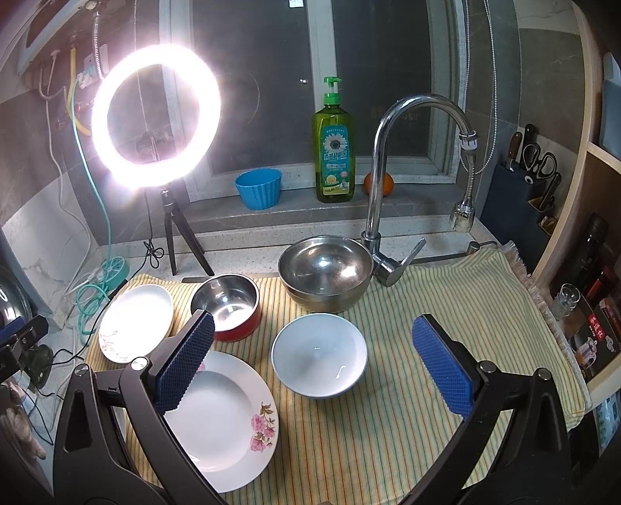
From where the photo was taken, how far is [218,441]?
0.20 metres

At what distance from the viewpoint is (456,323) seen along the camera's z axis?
32.1cm

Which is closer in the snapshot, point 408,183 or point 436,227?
point 436,227

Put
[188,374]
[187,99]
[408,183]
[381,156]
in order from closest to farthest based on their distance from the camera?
1. [188,374]
2. [381,156]
3. [187,99]
4. [408,183]

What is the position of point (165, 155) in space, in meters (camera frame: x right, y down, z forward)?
(-0.266, -0.165, 0.353)

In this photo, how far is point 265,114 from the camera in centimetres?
52.7

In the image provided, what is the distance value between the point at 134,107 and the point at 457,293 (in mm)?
757

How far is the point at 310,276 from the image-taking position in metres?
0.39

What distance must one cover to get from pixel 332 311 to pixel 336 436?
181 mm

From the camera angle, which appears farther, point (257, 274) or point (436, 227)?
point (436, 227)

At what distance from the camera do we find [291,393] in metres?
0.27

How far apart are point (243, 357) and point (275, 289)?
0.14m

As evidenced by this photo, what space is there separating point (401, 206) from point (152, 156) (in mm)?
551

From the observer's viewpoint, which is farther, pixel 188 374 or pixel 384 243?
pixel 384 243

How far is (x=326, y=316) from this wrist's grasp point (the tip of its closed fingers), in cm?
17.2

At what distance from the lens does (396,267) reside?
381 millimetres

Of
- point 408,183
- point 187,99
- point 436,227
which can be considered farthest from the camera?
point 408,183

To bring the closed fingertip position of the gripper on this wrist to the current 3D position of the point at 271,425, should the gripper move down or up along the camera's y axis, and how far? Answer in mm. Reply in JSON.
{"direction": "down", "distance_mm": 165}

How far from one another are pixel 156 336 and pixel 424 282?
0.49m

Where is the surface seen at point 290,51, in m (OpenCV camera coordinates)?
(-0.050, -0.465, 0.430)

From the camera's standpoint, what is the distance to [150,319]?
1.179 ft

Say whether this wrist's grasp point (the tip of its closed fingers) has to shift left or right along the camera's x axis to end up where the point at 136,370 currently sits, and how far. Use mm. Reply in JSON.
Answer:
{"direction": "left", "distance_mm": 60}

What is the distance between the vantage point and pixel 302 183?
62.3cm

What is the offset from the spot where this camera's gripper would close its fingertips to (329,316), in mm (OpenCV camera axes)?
(21, 51, 163)

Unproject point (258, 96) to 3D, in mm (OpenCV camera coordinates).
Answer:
(-130, -366, 496)

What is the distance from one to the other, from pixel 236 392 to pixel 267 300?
6.81 inches

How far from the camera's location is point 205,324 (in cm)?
9.4
